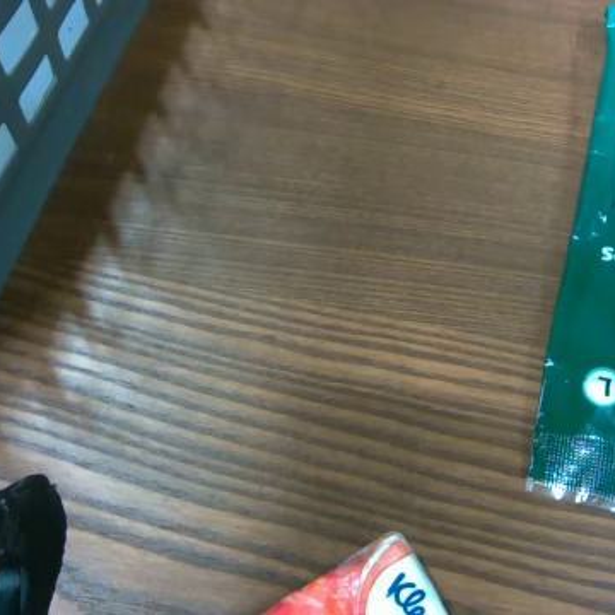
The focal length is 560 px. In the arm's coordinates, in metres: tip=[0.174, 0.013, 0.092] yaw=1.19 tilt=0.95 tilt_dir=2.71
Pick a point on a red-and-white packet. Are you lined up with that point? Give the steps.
Red-and-white packet: pixel (378, 586)
Spot straight below the gripper: (346, 553)
Error right in the picture ~ 0.010 m
Error up in the picture ~ -0.011 m
Picture right, in the arm's axes = (cos(yaw), sin(yaw)) = (cos(1.19), sin(1.19)) = (0.372, 0.928)
Picture up, in the arm's axes = (-sin(yaw), cos(yaw)) = (-0.928, 0.372)
Move = error right * picture right + error up * picture up = 0.010 * (0.372, 0.928) + (-0.011) * (-0.928, 0.372) = (0.014, 0.005) m
Target = tip + move = (0.174, 0.013) + (0.014, 0.005) = (0.188, 0.018) m
Distance to move = sqrt(0.014**2 + 0.005**2) = 0.015 m
Lined up (within 0.02 m)? 0.015 < 0.02, so yes
